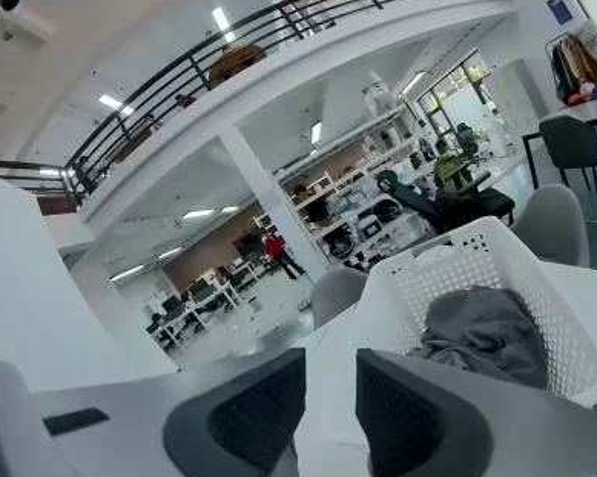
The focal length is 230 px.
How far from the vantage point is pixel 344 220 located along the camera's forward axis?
2.78 meters

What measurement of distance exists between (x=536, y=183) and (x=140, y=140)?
477.8cm

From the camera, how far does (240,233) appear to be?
276.56 inches

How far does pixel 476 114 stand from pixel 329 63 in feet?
15.16

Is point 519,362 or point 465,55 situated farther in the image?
point 465,55

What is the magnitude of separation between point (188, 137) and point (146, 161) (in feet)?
2.13

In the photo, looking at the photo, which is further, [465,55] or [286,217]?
[465,55]

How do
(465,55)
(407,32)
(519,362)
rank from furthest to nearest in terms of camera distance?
(465,55) > (407,32) > (519,362)

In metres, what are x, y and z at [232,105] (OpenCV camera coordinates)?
(-0.832, -1.600, 2.564)

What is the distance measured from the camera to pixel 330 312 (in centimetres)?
112.1

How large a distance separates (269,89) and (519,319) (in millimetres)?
3057

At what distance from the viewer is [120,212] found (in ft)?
9.36

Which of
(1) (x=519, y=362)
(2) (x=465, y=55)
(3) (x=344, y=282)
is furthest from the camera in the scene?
(2) (x=465, y=55)

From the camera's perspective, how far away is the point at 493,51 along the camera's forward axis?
2915mm

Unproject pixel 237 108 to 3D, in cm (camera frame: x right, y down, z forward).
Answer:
(-77.2, -156.0, 257.2)

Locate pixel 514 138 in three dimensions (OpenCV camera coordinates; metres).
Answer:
(4.485, -2.139, 3.382)

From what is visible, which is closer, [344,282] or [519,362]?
[519,362]

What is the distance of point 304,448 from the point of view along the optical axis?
0.39 meters

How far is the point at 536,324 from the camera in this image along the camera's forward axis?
21.3 cm

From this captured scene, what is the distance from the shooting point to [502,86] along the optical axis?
118.76 inches

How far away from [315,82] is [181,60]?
192.4 centimetres

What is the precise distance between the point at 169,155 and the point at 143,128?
93.2 cm

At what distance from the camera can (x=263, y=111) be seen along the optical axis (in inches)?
106.31
